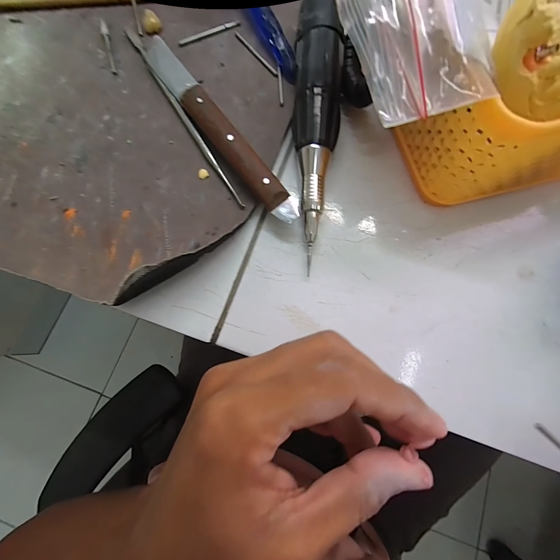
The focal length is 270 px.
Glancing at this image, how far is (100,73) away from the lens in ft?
0.59

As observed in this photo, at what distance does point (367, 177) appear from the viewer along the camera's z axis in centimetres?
16.8

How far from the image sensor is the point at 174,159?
16.6 cm

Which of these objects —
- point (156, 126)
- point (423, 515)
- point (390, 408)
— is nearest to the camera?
point (390, 408)

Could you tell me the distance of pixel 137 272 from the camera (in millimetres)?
125

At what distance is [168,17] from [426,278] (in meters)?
0.24

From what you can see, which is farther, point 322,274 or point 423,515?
point 423,515

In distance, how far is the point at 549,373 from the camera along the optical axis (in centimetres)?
14.3

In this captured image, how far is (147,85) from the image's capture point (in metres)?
0.18

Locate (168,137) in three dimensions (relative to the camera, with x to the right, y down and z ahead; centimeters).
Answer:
(-6.9, -8.8, 16.9)

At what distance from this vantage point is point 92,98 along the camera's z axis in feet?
0.57

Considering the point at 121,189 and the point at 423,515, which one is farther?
the point at 423,515

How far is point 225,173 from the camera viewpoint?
16.2cm

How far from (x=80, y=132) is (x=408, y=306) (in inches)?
8.70

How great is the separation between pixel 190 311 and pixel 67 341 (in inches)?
44.80

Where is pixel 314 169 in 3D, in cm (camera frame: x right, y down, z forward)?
(1.9, -6.2, 15.5)

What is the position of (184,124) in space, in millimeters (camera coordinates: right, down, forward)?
(-59, -96, 169)

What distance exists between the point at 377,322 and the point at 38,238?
193mm

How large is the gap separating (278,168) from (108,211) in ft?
0.34

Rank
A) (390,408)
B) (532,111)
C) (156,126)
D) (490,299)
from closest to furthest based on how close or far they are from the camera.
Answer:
(390,408)
(532,111)
(490,299)
(156,126)

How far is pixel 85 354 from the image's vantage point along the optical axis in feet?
3.54

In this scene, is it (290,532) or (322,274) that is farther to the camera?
(322,274)
